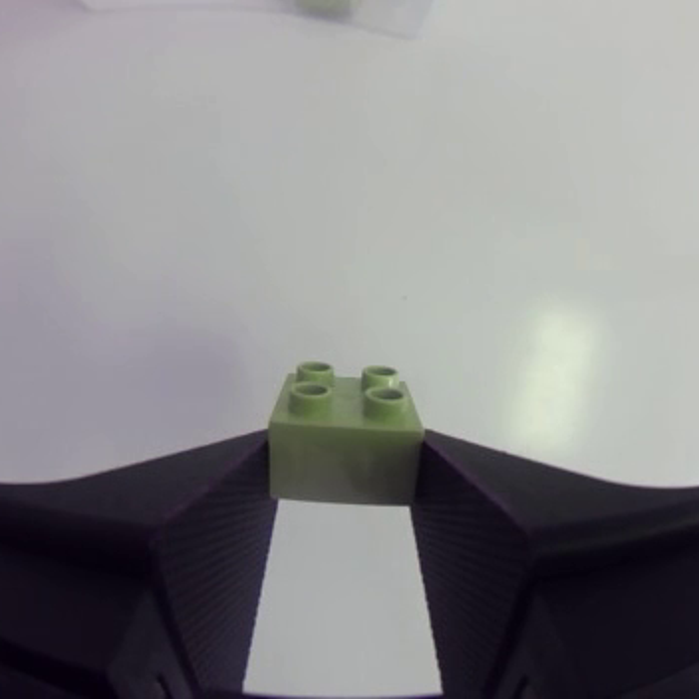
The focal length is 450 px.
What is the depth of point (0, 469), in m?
0.20
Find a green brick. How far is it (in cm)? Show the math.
Location: (348, 431)
Edge pixels: (268, 428), (421, 438)
Span in the image = √((421 - 268)² + (438 - 428)²) = 153 px
Real span ≈ 3.1 cm
Distance = focal length × real span / span in the image = 450 × 3.1 / 153 = 9.1 cm
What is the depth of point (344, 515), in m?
0.20
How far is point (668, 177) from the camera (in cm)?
21.9
